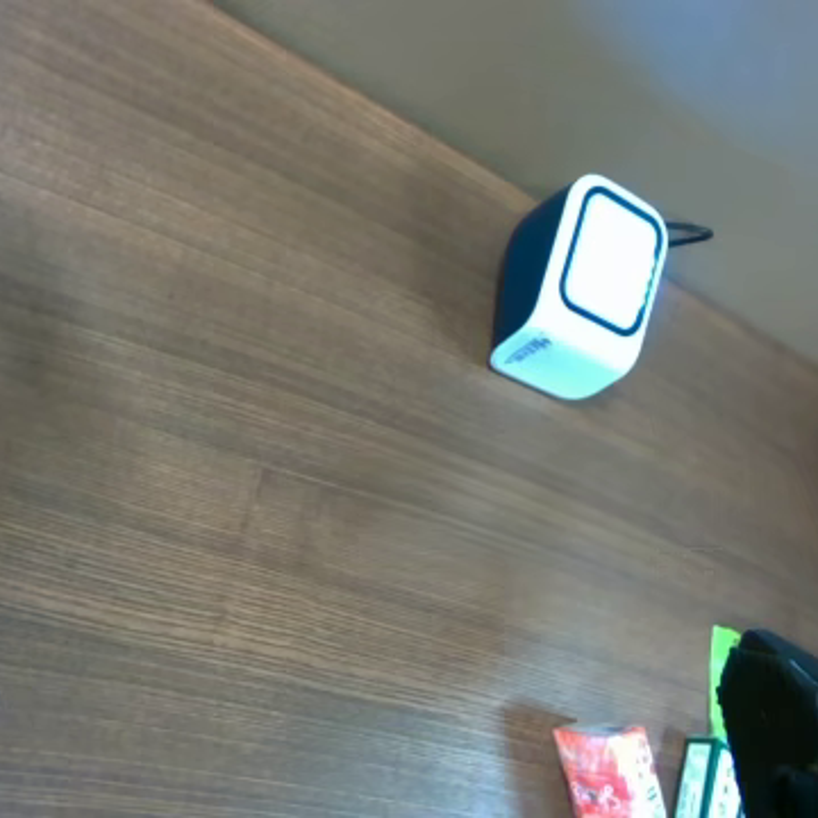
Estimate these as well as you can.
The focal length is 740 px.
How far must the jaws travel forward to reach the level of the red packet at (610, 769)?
That'd be 20.3 cm.
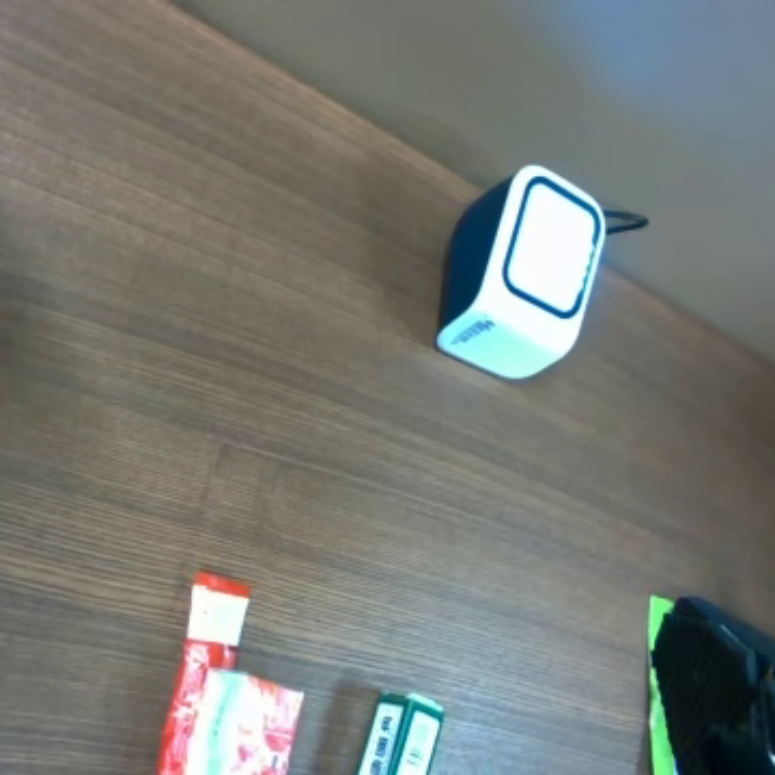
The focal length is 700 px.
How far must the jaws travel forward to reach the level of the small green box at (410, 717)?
That'd be 18.4 cm.
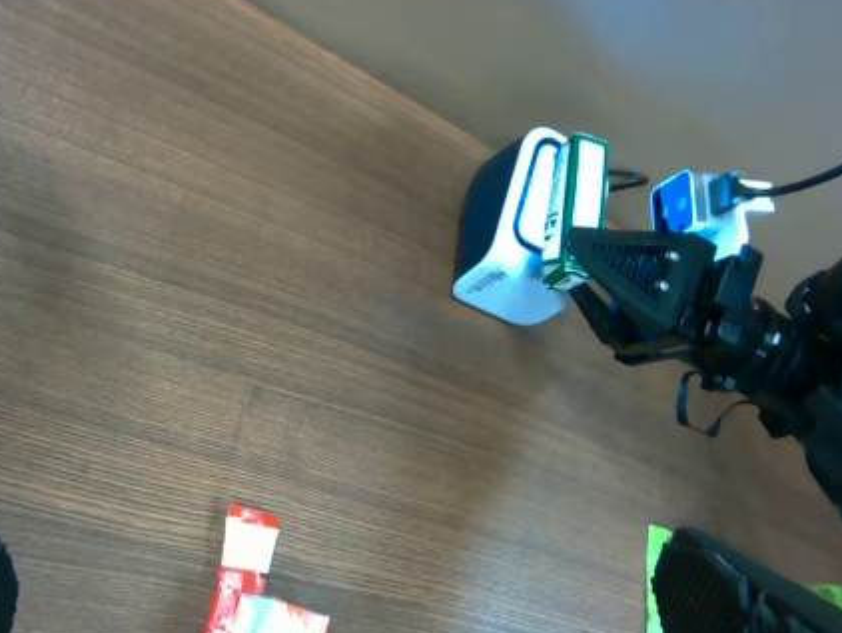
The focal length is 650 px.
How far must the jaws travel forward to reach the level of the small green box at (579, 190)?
That'd be 37.7 cm.
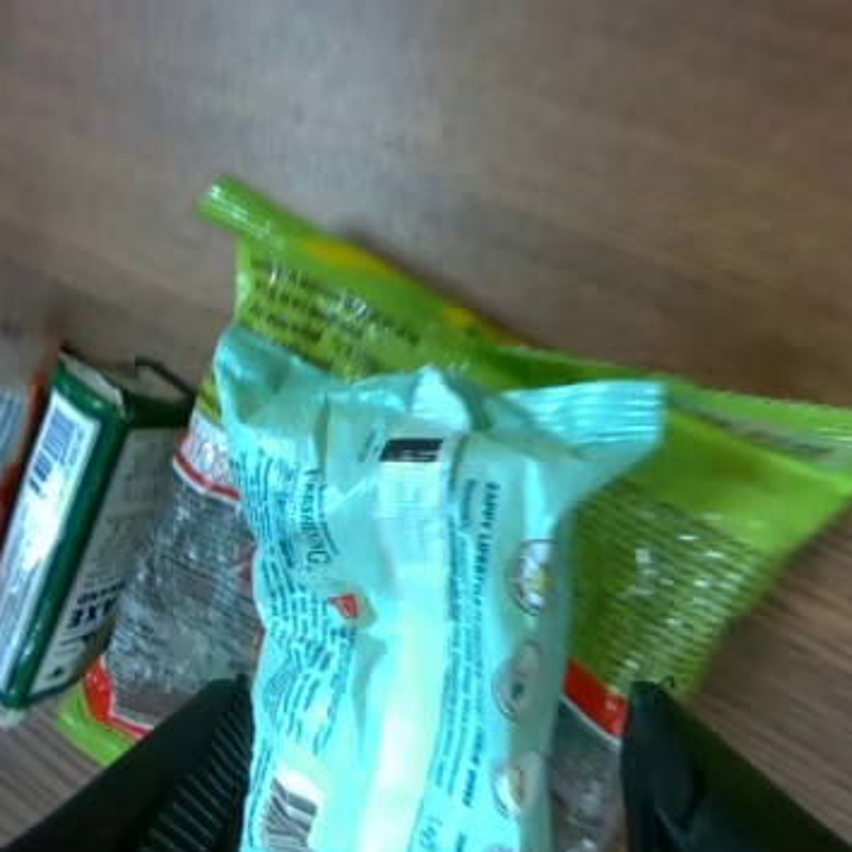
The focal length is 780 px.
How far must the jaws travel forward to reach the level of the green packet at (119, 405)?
That'd be 9.9 cm.
